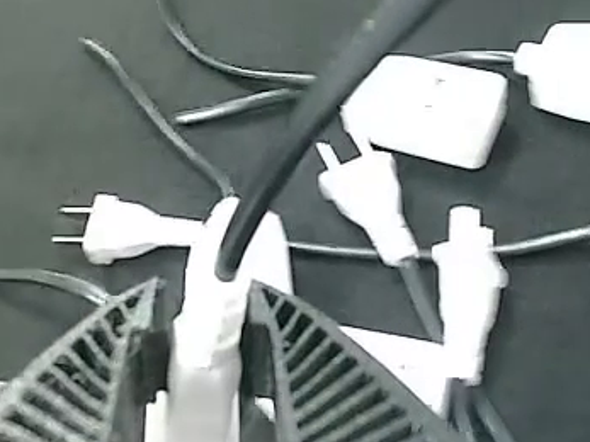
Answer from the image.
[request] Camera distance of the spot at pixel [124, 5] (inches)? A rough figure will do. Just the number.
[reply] 14
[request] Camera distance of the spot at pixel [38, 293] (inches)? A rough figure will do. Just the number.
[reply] 11
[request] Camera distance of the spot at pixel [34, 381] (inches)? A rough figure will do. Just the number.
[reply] 4
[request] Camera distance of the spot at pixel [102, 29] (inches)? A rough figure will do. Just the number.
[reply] 14
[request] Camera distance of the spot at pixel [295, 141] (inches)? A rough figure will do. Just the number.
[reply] 4
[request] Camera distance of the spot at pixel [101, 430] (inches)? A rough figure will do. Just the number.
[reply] 4
